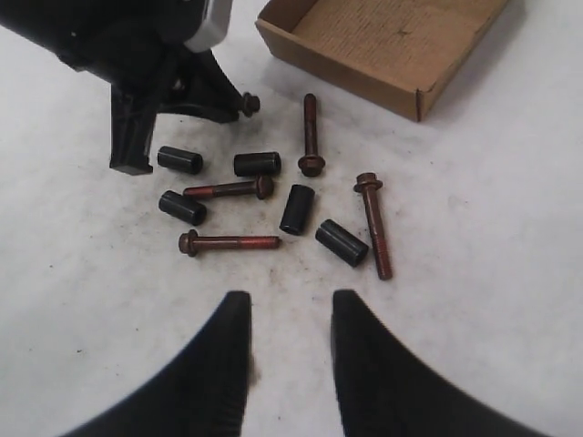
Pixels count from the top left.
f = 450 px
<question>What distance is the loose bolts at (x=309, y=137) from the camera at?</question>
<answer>13.5 inches</answer>
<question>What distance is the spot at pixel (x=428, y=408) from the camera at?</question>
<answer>2.6 inches</answer>
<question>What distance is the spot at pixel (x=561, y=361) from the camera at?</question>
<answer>10.0 inches</answer>
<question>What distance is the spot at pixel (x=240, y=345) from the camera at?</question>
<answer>3.7 inches</answer>
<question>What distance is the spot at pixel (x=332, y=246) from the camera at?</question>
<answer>11.9 inches</answer>
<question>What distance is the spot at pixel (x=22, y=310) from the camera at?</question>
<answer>14.2 inches</answer>
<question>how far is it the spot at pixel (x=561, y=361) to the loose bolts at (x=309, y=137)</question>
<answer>8.5 inches</answer>
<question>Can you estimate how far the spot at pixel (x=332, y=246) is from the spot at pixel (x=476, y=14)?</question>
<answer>8.7 inches</answer>
